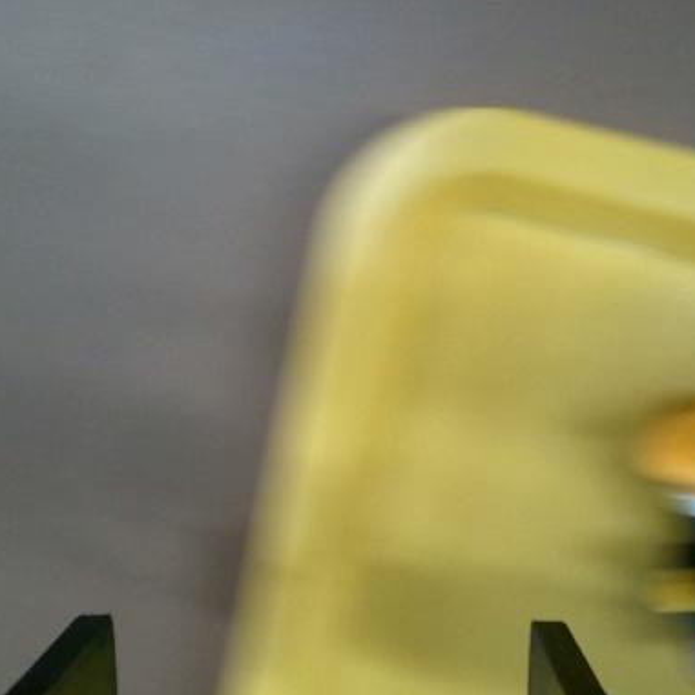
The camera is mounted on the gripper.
1. If you ran np.flipud on the photo, which side would the yellow tray @ [515, 394] appear on, right or left?
right
2. From the camera's view, does the yellow button @ [684, 591] add to the count of things on the gripper's left side?
no
